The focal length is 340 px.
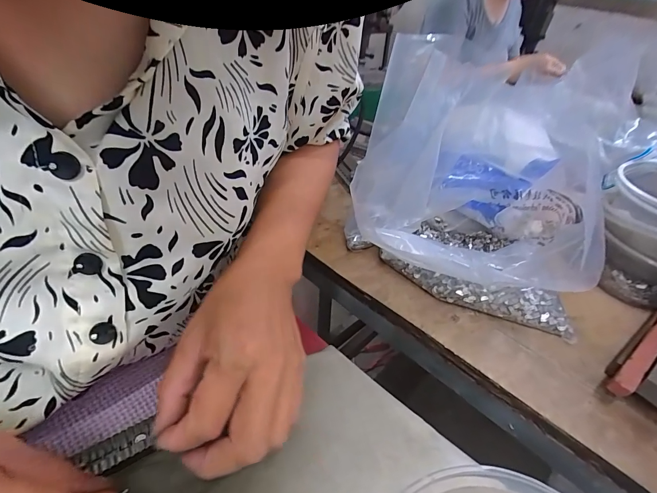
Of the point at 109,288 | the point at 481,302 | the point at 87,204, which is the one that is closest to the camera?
the point at 87,204

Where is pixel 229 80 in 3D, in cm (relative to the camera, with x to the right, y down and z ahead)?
(-5.1, -8.5, 17.6)

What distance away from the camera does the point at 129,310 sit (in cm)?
19.2

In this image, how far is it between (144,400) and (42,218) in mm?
142

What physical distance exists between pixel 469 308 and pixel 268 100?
24.0cm

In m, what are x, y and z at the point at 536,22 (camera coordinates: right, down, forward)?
(0.747, -0.807, 1.228)

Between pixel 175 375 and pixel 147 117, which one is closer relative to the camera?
pixel 147 117

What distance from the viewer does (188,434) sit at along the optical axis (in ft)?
0.560

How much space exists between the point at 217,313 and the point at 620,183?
0.363 m

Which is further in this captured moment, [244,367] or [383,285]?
[383,285]

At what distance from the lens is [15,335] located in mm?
170

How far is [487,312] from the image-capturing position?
0.303 metres

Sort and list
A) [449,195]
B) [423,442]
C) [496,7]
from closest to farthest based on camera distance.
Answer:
[423,442], [449,195], [496,7]

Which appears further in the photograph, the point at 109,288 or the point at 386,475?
the point at 386,475

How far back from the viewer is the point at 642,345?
25.9cm

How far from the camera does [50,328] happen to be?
17.6cm

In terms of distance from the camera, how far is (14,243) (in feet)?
0.519

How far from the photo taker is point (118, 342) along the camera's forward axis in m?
0.193

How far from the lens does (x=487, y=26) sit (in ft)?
3.132

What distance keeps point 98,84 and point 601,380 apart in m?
0.377

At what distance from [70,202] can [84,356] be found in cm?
8.4

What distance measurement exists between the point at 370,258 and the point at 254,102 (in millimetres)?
200

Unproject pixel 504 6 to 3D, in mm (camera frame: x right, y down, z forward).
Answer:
(499, -681, 969)
